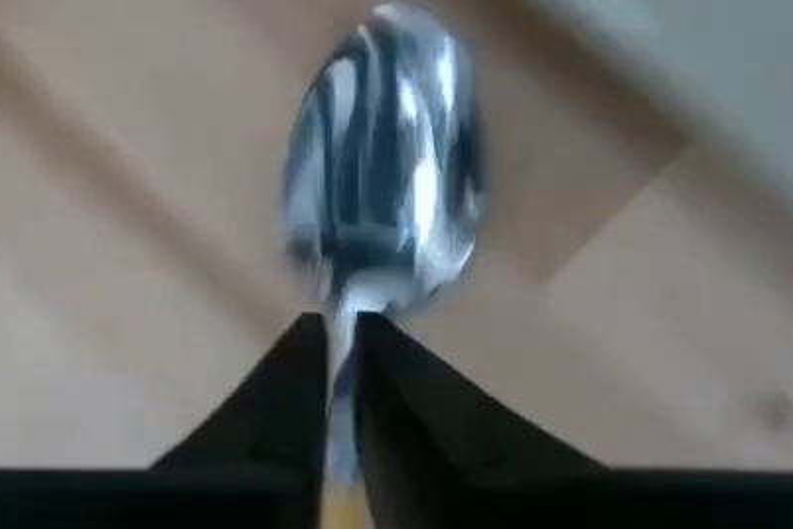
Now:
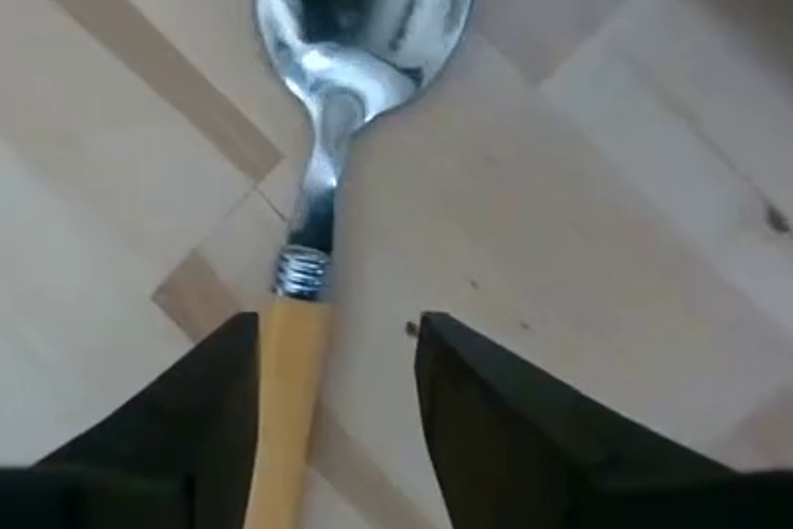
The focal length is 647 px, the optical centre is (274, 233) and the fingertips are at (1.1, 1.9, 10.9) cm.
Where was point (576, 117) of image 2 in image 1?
[579, 316]
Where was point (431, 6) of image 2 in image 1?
[444, 220]
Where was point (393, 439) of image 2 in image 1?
out of view
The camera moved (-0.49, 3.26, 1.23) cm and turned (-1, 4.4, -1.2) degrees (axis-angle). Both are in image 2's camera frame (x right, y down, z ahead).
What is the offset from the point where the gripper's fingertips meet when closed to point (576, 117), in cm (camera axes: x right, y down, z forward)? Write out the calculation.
Same point in image 1: (579, 316)
Lens distortion: small
Without the rotation = (579, 316) rotated by (1, -4.4, 1.2) degrees = (518, 308)
Disparity in y = 308 − 117 = 191 px
Pixels from centre = 308 − 233 = 75 px
Depth = (focal length × move down − pixels from centre × move ahead) / disparity = (647 × 3.26 − 75 × 1.23) / 191 = (2109.22 − 92.25) / 191 = 2016.97 / 191 = 10.6 cm
Right of the camera = (x − centre x) × depth / focal length = (576 − 274) × 10.6 / 647 = 4.9 cm
Down from the camera = (y − centre y) × depth / focal length = (117 − 233) × 10.6 / 647 = -1.9 cm
From the fingertips = (right, down, depth) − fingertips = (4.9, -1.9, 10.6) − (1.1, 1.9, 10.9) = (3.8, -3.8, -0.3) cm
Between the fingers? no
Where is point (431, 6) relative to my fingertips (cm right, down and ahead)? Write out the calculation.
Same point in image 1: (444, 220)
Lens distortion: small
Without the rotation = (444, 220) rotated by (1, -4.4, 1.2) degrees = (392, 212)
Disparity in y = 212 − 6 = 206 px
Pixels from centre = 212 − 233 = -21 px
Depth = (focal length × move down − pixels from centre × move ahead) / disparity = (647 × 3.26 − (-21) × 1.23) / 206 = (2109.22 − (-25.83)) / 206 = 2135.05 / 206 = 10.4 cm
Right of the camera = (x − centre x) × depth / focal length = (431 − 274) × 10.4 / 647 = 2.5 cm
Down from the camera = (y − centre y) × depth / focal length = (6 − 233) × 10.4 / 647 = -3.6 cm
From the fingertips = (right, down, depth) − fingertips = (2.5, -3.6, 10.4) − (1.1, 1.9, 10.9) = (1.4, -5.5, -0.5) cm
Between the fingers? no
